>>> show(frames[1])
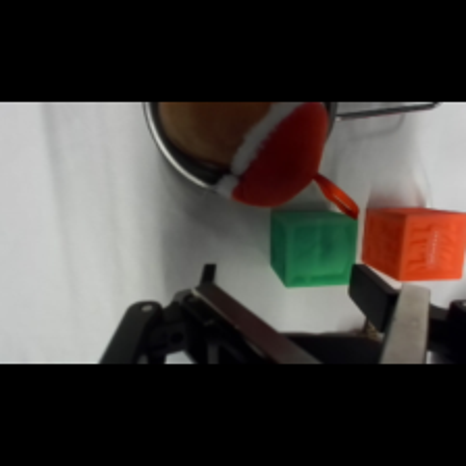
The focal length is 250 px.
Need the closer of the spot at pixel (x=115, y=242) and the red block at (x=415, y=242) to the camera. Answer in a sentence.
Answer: Comparing the spot at pixel (x=115, y=242) and the red block at (x=415, y=242), the smaller distance from the camera belongs to the red block at (x=415, y=242).
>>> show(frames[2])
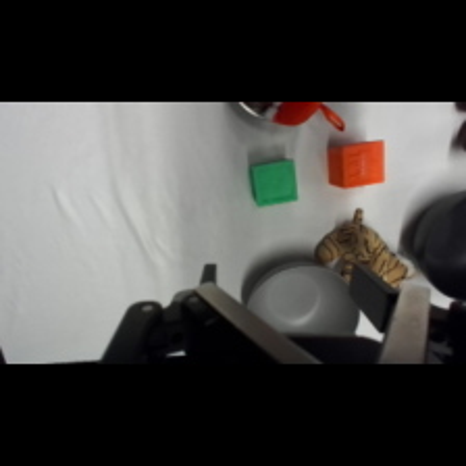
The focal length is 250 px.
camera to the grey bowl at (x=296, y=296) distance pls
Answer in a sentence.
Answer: The camera's distance to the grey bowl at (x=296, y=296) comes out to 43.4cm.
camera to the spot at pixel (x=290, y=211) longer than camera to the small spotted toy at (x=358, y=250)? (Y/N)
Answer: Y
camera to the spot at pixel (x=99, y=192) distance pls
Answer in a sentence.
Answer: The spot at pixel (x=99, y=192) lies at roughly 38.3cm from the camera.
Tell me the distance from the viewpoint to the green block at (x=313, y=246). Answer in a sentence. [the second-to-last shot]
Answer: The green block at (x=313, y=246) appears at a camera distance of 19.8cm.
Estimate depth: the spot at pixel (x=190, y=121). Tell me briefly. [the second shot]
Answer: The spot at pixel (x=190, y=121) sits 35.8cm from the camera.
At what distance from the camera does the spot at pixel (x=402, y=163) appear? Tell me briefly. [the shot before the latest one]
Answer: The depth of the spot at pixel (x=402, y=163) is 23.2cm.
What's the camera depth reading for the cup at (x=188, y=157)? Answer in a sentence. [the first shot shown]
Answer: In camera coordinates, the cup at (x=188, y=157) has a depth of 17.0cm.
